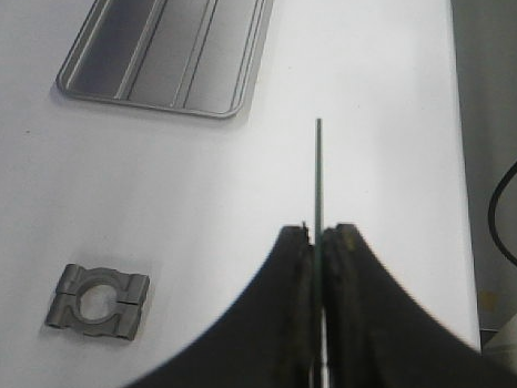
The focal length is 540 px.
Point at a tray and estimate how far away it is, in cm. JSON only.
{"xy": [168, 40], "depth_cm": 47.1}
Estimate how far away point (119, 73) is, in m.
0.45
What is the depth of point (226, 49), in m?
0.47
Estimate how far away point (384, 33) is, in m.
0.51
